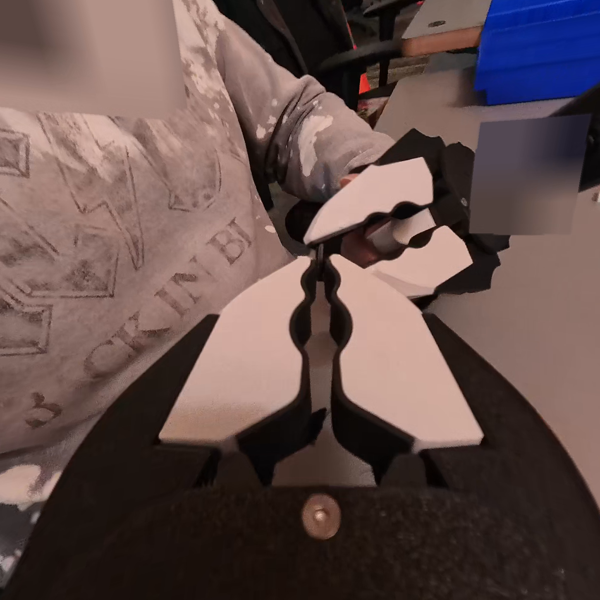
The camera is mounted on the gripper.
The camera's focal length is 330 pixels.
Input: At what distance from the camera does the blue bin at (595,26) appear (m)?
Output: 0.369 m
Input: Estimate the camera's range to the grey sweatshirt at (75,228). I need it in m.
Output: 0.204 m
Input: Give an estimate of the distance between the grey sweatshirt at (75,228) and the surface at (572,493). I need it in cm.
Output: 24.4 cm
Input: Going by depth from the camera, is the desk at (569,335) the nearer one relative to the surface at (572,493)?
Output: No
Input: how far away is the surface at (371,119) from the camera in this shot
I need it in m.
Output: 0.995 m
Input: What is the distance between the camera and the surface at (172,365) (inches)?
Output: 3.2 in
